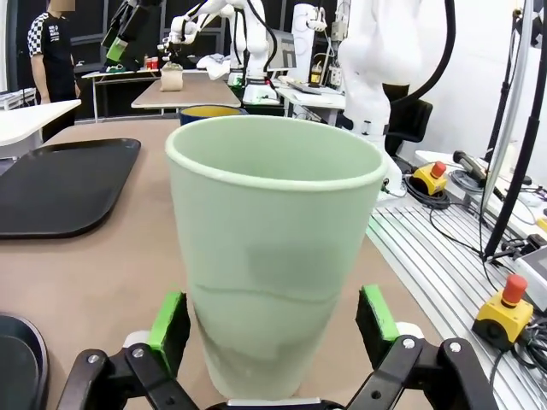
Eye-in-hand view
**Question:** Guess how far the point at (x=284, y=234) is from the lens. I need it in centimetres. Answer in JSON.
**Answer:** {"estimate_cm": 8.3}

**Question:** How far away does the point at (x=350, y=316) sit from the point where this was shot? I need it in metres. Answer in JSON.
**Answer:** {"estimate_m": 0.247}

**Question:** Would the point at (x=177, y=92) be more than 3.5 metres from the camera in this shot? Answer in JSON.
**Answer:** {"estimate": false}

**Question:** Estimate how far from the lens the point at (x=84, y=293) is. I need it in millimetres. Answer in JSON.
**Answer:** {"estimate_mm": 235}

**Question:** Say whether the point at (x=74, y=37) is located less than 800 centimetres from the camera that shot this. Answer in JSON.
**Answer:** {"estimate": true}

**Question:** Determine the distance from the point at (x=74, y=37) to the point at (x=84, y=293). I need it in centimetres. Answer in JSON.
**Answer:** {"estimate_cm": 481.8}

